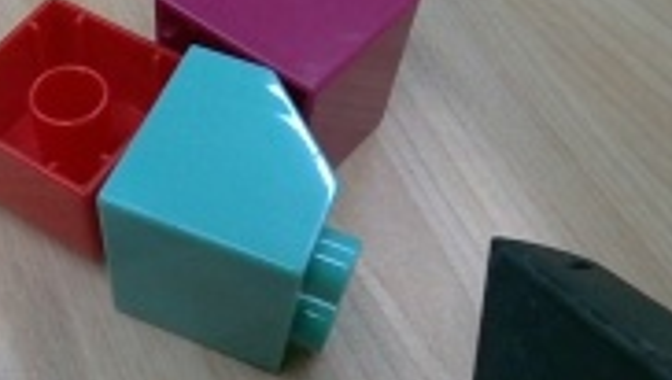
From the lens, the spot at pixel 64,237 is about 5.0 in away.
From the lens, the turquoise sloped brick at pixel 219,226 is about 4.0 in away.
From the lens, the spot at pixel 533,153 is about 6.3 in away.
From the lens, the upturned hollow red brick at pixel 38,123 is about 4.7 in away.
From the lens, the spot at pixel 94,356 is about 4.8 in away.
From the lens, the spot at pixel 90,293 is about 5.0 in away.
